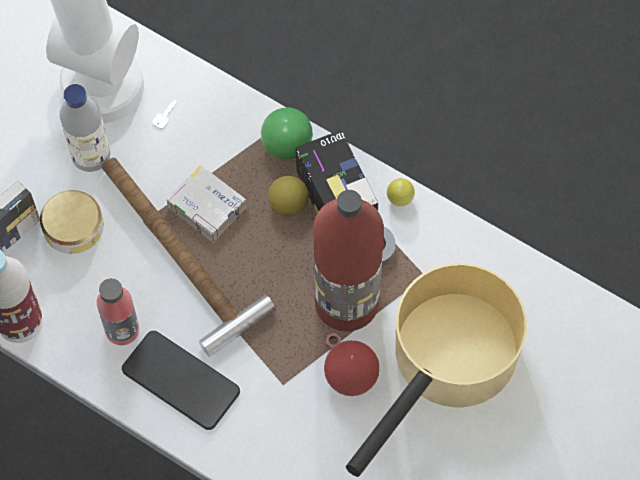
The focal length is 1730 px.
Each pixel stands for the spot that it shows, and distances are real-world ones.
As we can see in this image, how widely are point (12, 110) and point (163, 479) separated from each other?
896 millimetres

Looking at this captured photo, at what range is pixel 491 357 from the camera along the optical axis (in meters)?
2.314

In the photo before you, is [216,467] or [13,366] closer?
[216,467]

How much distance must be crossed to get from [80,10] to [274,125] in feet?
1.066

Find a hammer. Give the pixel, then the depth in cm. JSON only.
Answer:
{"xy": [191, 267], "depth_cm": 234.7}

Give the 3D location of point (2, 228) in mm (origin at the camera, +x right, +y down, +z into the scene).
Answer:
(-429, -16, 2334)

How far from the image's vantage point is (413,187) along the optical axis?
239.4 cm

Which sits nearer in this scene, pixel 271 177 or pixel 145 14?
pixel 271 177

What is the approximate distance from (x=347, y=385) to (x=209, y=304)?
229 millimetres

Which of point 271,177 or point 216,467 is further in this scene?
point 271,177

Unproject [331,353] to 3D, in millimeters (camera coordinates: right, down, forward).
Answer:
(15, 149, 2263)

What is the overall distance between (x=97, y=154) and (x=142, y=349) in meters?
0.288

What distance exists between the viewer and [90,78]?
2.404 meters

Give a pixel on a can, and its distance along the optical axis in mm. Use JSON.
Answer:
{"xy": [71, 221], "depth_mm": 2368}

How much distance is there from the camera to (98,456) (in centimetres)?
312.9

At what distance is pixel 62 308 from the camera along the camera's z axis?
235.1 centimetres

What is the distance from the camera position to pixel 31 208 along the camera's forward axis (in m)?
2.361

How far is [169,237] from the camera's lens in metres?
2.366

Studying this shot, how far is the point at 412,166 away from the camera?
3375 millimetres
